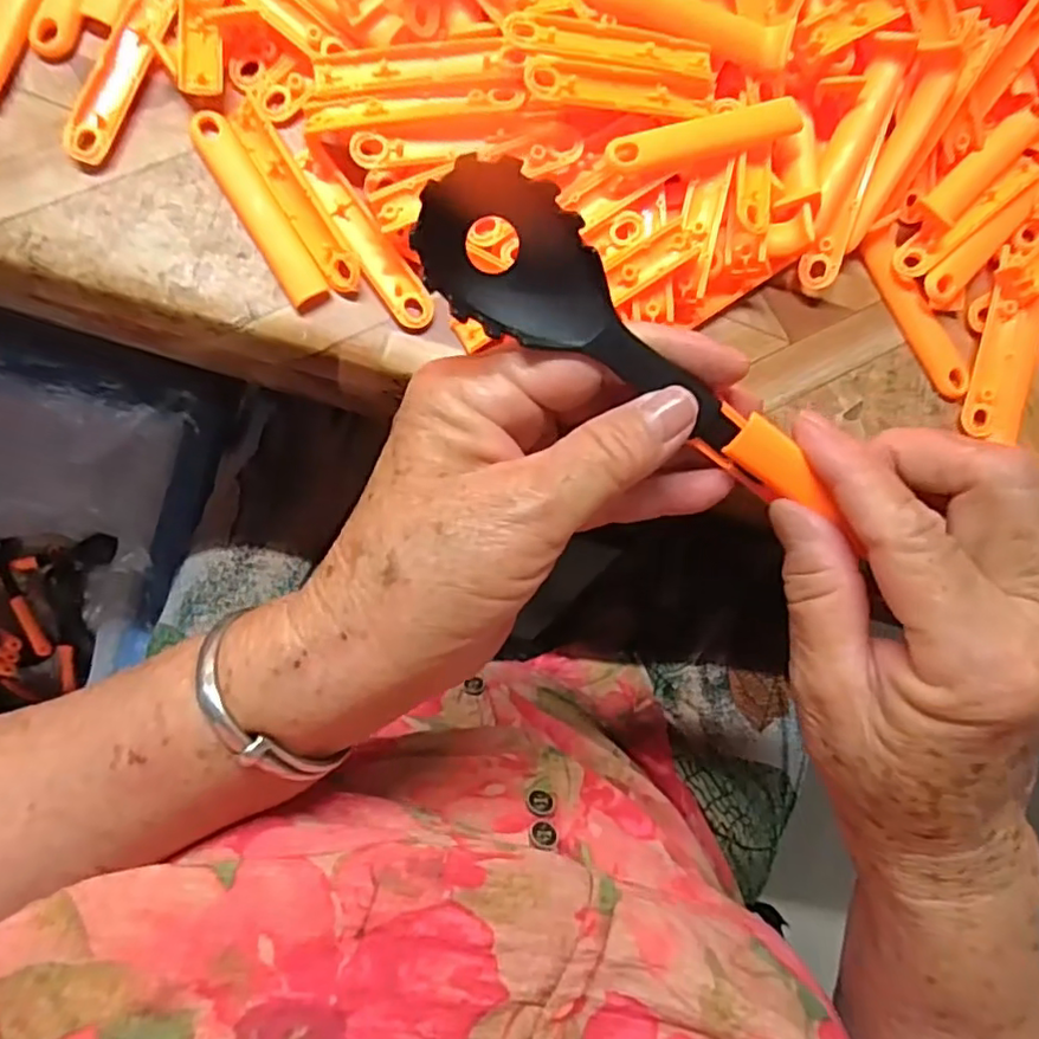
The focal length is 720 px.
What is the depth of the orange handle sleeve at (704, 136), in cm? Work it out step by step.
Endpoints: (607, 164), (803, 115)
Real size ≈ 7.1 cm
Apparent size = √((803 − 607)² + (164 − 115)²) = 202 px
Depth = focal length × real size ÷ apparent size = 720 × 7.1 ÷ 202 = 25.3 cm
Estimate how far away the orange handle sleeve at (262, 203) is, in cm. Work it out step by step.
Endpoints: (196, 113), (316, 305)
Real size ≈ 8.0 cm
Apparent size = √((316 − 196)² + (305 − 113)²) = 226 px
Depth = focal length × real size ÷ apparent size = 720 × 8.0 ÷ 226 = 25.5 cm
